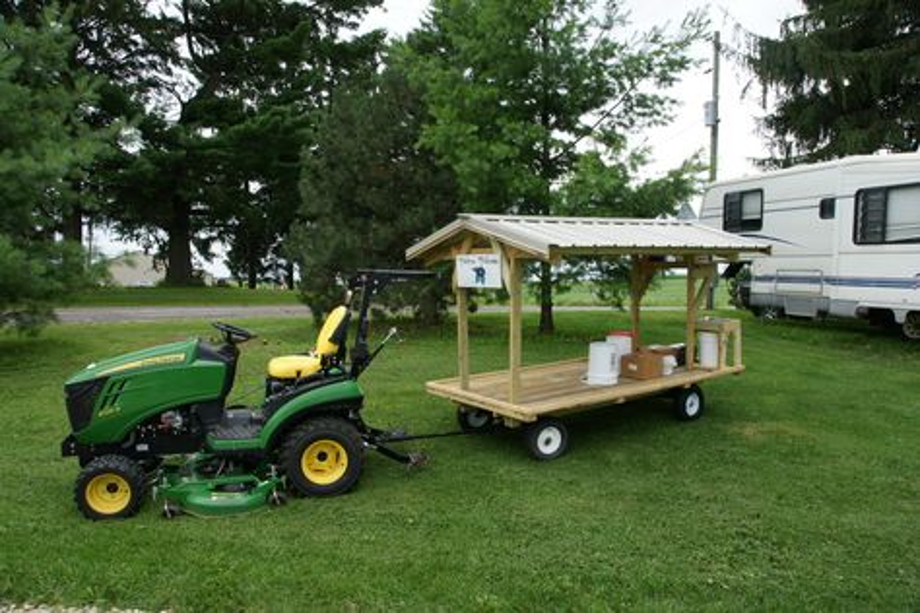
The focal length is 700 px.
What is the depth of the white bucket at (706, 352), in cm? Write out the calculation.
Endpoints: (708, 331), (708, 368)
True size: about 38.4 cm
Size in the image = 368 - 331 = 37 px
Depth = focal length * true size / size in the image = 700 * 38.4 / 37 = 726.5 cm
